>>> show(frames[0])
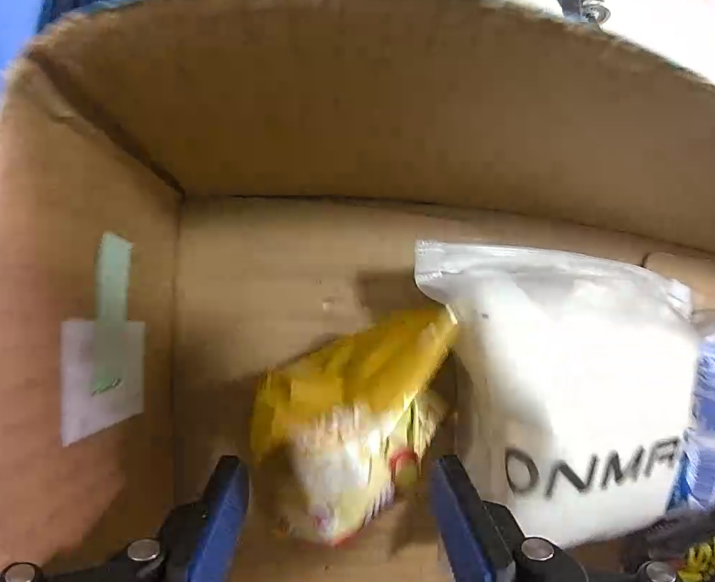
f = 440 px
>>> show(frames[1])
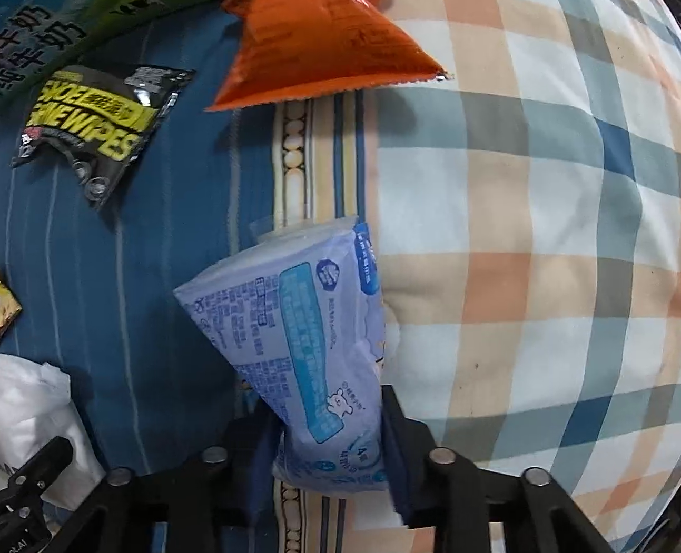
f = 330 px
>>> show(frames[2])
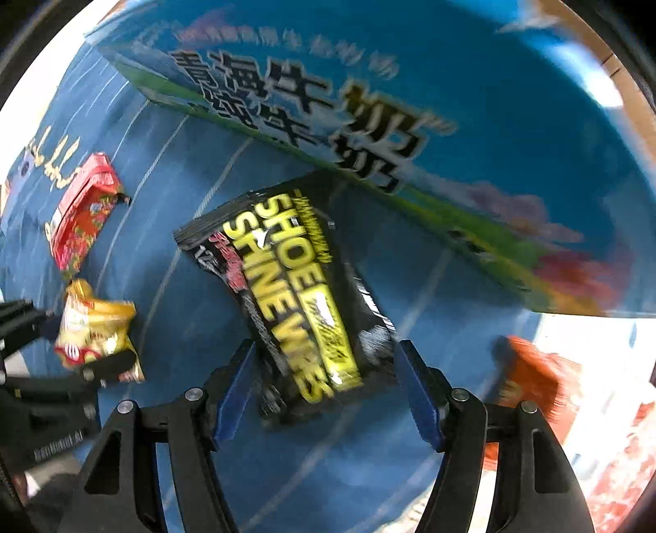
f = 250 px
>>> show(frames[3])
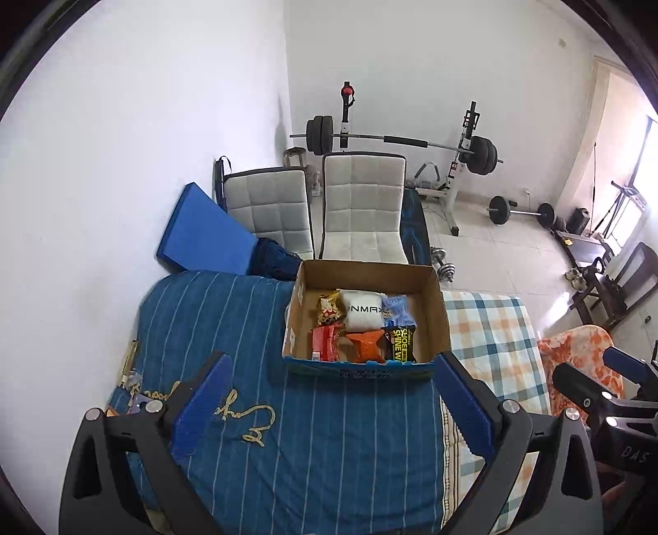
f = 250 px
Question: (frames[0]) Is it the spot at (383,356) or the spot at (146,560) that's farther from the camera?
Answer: spot at (383,356)

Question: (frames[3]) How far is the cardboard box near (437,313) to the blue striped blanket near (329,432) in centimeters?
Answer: 36.5

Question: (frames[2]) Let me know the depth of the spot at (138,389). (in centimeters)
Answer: 14.7

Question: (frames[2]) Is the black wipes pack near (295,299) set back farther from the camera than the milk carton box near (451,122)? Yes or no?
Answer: Yes

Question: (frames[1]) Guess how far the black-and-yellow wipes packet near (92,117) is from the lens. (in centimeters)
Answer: 12.3

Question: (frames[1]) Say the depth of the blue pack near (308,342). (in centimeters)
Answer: 8.8

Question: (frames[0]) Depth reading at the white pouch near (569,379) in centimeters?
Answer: 11.4

